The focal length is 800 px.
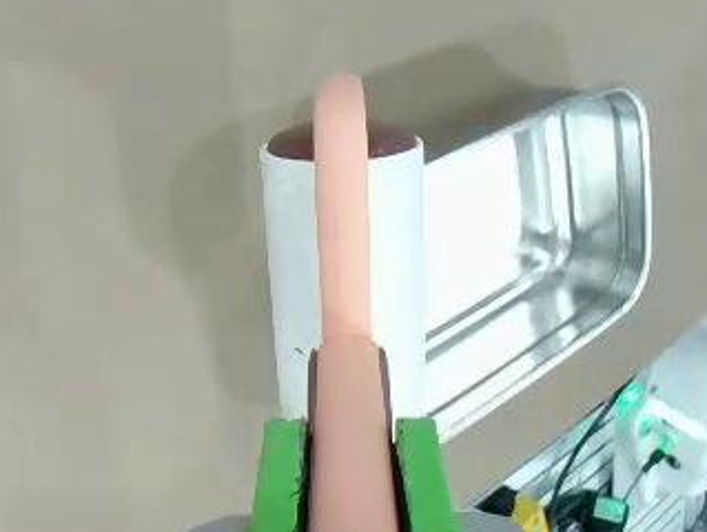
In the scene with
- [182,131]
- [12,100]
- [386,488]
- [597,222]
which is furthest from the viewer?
[597,222]

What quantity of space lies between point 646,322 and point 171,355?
0.355m

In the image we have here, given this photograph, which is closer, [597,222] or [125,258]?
[125,258]

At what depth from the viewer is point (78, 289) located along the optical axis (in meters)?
0.298

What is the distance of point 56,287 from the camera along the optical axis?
0.292 metres

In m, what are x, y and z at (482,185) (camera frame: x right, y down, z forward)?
(0.066, -0.041, 0.409)

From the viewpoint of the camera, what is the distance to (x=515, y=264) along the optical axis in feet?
1.446

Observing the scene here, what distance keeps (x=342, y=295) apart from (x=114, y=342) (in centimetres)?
18.6

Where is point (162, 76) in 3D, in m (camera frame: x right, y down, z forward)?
(-0.073, -0.072, 0.295)

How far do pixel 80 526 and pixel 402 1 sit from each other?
0.273 metres

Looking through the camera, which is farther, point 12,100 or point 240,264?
point 240,264

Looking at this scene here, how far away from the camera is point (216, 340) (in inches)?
13.42

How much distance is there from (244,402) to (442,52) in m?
0.187

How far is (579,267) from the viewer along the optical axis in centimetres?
44.7

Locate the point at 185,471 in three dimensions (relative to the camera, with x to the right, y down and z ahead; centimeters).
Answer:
(-7.6, 9.2, 34.9)

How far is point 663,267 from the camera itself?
0.540 metres

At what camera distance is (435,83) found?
1.226 ft

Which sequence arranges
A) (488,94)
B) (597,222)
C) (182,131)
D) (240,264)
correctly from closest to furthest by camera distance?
(182,131) → (240,264) → (488,94) → (597,222)

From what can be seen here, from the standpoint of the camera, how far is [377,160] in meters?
0.188

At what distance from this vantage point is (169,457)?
1.122ft

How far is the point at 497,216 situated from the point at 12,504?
0.909 feet

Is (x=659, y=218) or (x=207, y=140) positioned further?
(x=659, y=218)

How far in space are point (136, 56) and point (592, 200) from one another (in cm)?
26.3
